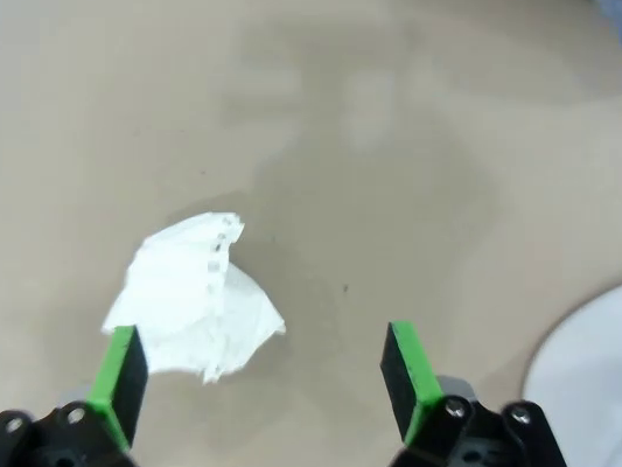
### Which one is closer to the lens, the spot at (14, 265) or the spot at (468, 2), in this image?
The spot at (468, 2)

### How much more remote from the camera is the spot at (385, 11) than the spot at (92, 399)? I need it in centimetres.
7.6 centimetres

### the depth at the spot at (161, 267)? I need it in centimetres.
18.9 centimetres

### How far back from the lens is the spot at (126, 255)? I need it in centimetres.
19.8 centimetres

